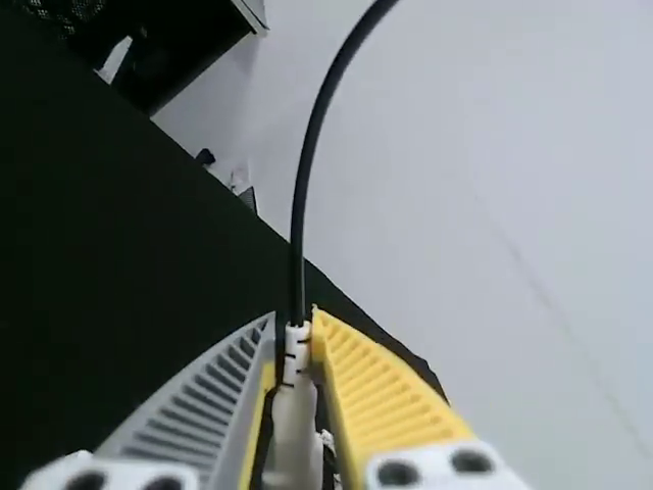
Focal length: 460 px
depth to pixel (x=302, y=63) ... 50.7 inches
closer to viewer the white two-prong plug at (x=294, y=408) vs pixel (x=428, y=459) ... pixel (x=428, y=459)
measured depth of pixel (x=27, y=43) ... 14.1 inches
front-most of pixel (x=589, y=196), pixel (x=174, y=196) ... pixel (x=174, y=196)
